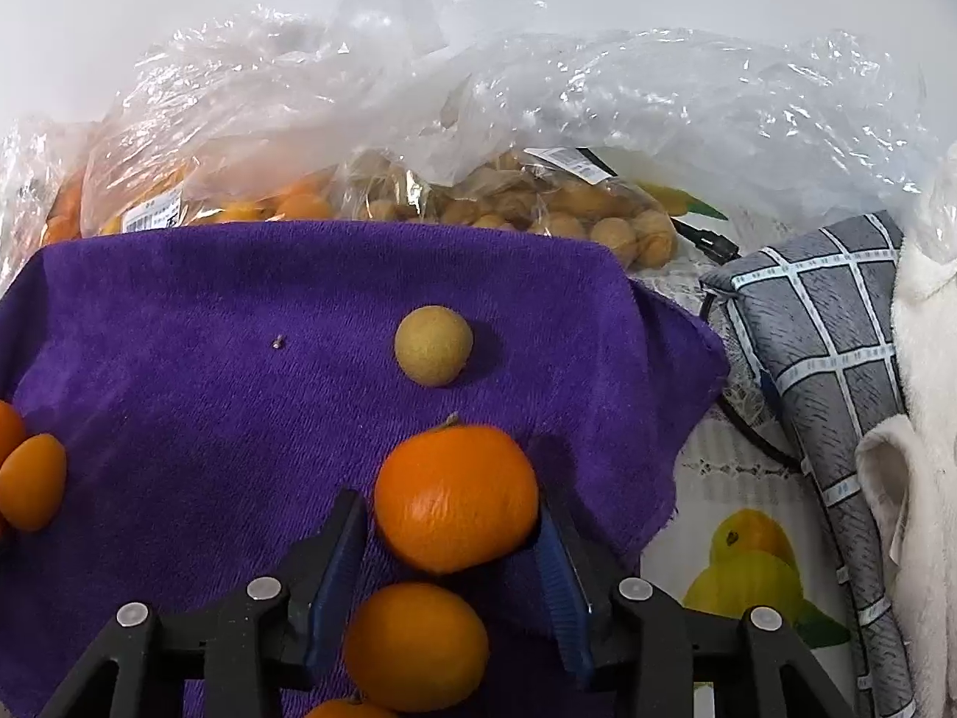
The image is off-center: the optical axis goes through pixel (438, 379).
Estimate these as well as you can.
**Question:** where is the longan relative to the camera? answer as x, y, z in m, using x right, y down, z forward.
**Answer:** -0.005, -0.013, 0.146

